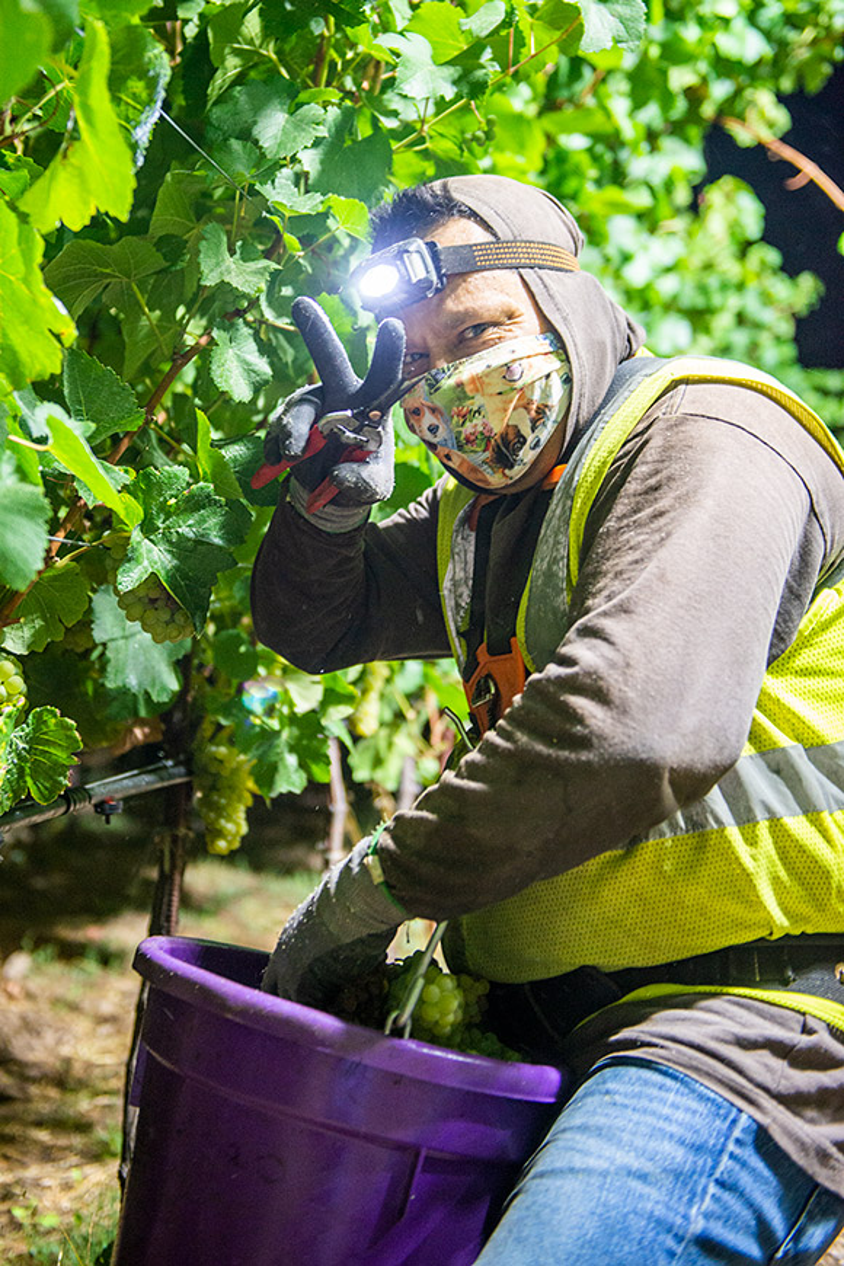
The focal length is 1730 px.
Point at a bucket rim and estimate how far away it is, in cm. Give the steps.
Position in the image: (331, 1029)
Edge pixels: (136, 956), (555, 1099)
Size in the image = sqrt((555 - 136)^2 + (1099 - 956)^2) = 443 px
Real size ≈ 35.4 cm
Depth = focal length * real size / size in the image = 1730 * 35.4 / 443 = 138.2 cm
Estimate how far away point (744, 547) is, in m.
1.383
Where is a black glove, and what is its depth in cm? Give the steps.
Position in the image: (338, 419)
Edge pixels: (317, 510), (381, 322)
Size in the image = sqrt((381 - 317)^2 + (510 - 322)^2) = 199 px
Real size ≈ 19.1 cm
Depth = focal length * real size / size in the image = 1730 * 19.1 / 199 = 166.0 cm
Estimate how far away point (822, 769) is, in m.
1.490
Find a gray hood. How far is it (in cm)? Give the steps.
Position in the image: (558, 290)
Edge pixels: (494, 176), (610, 380)
Size in the image = sqrt((610 - 494)^2 + (380 - 176)^2) = 235 px
Real size ≈ 22.6 cm
Depth = focal length * real size / size in the image = 1730 * 22.6 / 235 = 166.4 cm
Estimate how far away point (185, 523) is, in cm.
154.6
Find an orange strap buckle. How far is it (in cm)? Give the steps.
Position in the image: (495, 684)
Edge pixels: (478, 726), (514, 638)
Size in the image = sqrt((514 - 478)^2 + (726 - 638)^2) = 95 px
Real size ≈ 9.2 cm
Depth = focal length * real size / size in the image = 1730 * 9.2 / 95 = 167.5 cm
